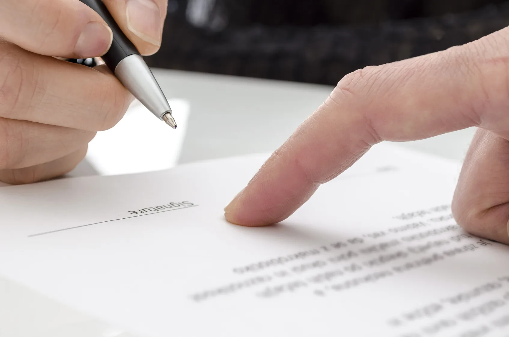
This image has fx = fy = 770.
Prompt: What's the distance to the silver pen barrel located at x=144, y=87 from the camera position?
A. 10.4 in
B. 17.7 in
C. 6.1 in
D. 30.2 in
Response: A

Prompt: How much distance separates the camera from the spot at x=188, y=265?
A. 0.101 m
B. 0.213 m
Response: B

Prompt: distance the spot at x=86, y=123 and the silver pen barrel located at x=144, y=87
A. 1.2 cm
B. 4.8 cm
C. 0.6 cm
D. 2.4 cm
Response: D

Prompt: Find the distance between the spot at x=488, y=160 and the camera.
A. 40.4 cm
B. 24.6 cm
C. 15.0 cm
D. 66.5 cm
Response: B

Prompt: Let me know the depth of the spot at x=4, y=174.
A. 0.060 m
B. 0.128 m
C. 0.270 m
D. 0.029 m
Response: C

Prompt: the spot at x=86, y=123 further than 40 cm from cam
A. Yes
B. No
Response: B

